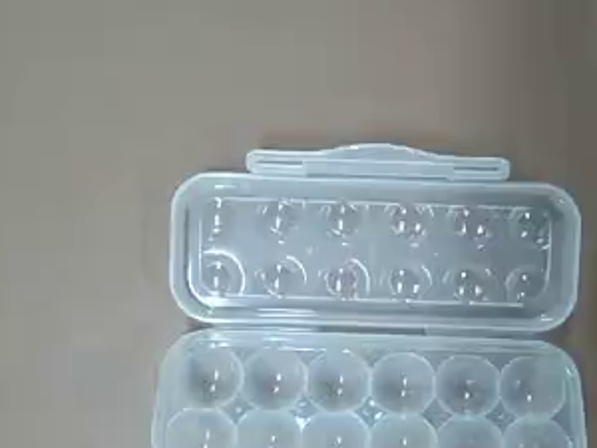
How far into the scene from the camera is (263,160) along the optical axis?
0.58 metres

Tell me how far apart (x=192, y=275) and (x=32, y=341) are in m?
0.14

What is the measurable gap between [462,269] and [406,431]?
0.420ft

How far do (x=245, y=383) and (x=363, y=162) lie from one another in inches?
7.27

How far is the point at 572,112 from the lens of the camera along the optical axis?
57.7cm

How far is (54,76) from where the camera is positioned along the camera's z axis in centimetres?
61.3

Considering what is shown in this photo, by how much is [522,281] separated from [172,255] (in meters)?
0.26

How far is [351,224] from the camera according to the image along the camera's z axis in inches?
23.08

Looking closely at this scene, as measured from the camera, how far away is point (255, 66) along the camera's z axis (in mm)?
600

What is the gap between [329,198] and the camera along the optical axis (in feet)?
1.92

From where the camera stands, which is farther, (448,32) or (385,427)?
(448,32)

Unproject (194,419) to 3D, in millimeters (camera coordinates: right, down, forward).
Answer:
(-75, 142, 559)

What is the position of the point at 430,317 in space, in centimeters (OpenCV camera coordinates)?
(10.0, 7.1, 57.5)

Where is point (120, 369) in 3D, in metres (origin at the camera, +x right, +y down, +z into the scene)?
(-0.137, 0.114, 0.604)

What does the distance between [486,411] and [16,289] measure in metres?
0.37

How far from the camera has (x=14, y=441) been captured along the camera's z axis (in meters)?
0.61

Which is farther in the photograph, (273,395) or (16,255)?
(16,255)

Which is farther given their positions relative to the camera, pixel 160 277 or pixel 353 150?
pixel 160 277

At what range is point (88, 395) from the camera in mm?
606

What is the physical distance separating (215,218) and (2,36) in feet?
0.70

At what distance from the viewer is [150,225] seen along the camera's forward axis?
605mm
